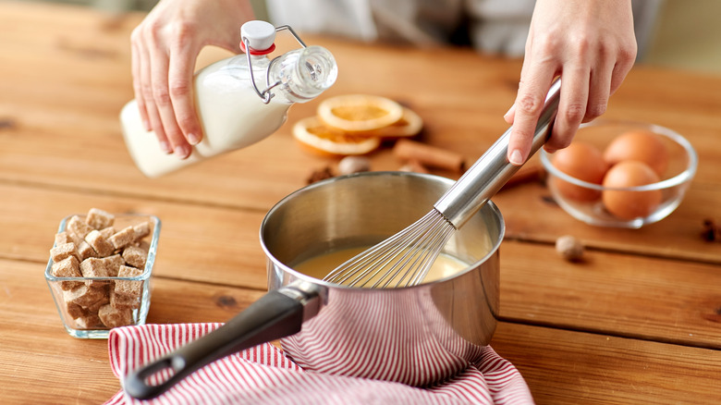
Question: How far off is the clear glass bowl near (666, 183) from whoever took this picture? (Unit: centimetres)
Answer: 90.3 centimetres.

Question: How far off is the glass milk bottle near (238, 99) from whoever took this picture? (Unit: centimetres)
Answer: 79.9 centimetres.

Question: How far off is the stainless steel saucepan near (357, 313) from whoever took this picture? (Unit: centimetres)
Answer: 68.9 centimetres.

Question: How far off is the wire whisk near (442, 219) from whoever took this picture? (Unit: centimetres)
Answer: 76.2 centimetres.

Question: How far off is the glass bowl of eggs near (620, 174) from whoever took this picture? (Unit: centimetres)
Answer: 92.2 centimetres.

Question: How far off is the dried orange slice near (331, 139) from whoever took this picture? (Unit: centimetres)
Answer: 103.9 centimetres.

